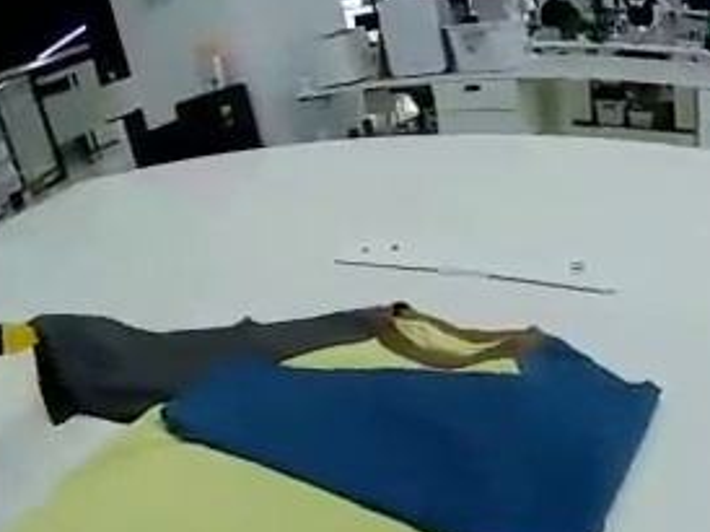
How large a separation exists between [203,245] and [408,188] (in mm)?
306

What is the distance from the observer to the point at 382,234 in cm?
65.4

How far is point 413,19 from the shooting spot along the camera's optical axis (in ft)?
7.436

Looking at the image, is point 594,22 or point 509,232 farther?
point 594,22

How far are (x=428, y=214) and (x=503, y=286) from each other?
0.224 m

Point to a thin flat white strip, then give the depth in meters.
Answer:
(475, 268), 0.524 meters

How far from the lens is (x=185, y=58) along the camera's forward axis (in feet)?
9.244

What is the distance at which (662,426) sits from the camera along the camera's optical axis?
29.0 cm

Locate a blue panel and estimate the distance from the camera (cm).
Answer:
(434,445), 30.8 cm

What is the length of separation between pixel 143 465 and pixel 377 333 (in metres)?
0.207

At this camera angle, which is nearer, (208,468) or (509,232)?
(208,468)

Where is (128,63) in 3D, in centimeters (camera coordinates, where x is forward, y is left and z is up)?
(306.1, 136.0, 132.6)

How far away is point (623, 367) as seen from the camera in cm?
35.1

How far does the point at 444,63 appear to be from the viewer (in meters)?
2.321

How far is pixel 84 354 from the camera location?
0.461 meters

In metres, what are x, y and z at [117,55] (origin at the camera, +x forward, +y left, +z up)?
(3.077, 1.443, 1.403)

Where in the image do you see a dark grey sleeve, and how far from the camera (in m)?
[151, 359], 0.468 m

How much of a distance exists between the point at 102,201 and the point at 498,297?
1165mm

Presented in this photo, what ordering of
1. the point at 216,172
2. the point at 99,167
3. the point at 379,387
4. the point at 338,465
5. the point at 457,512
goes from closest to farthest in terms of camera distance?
the point at 457,512
the point at 338,465
the point at 379,387
the point at 216,172
the point at 99,167

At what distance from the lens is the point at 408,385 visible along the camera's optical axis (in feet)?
1.202
